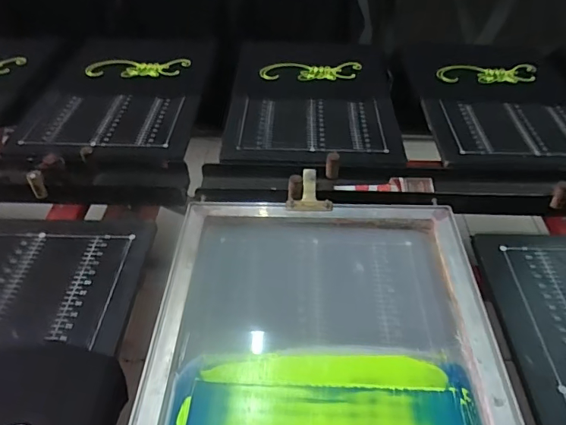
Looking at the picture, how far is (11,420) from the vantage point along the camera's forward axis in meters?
0.570

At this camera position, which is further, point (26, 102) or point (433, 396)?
point (26, 102)

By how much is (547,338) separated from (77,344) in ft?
2.177

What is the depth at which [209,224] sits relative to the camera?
79.7 centimetres

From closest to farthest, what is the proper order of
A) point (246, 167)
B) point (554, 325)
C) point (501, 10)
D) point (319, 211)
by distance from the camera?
point (554, 325), point (319, 211), point (246, 167), point (501, 10)

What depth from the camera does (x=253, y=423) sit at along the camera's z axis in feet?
1.867

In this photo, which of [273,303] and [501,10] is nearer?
[273,303]

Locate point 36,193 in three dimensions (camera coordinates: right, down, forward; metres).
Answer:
(-0.448, -0.035, 0.840)

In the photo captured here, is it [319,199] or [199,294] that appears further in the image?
[319,199]

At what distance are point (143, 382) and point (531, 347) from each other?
1.731 ft

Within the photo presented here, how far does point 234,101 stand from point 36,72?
0.541 meters

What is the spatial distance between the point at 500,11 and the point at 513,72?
1.225 meters

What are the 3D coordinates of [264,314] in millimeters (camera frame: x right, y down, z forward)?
(-28, 153, 695)

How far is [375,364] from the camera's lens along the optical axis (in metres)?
0.626

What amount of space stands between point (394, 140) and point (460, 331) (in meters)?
0.491

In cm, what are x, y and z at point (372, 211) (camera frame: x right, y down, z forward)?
(15.9, -0.2, 82.0)

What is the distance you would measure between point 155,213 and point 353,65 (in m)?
0.661

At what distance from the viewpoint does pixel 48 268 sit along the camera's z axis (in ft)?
2.452

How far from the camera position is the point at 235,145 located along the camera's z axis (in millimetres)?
989

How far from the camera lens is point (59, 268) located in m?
0.743

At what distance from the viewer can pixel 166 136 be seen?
1.021m

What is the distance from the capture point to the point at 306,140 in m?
1.001

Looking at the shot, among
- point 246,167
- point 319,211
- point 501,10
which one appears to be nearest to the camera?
point 319,211
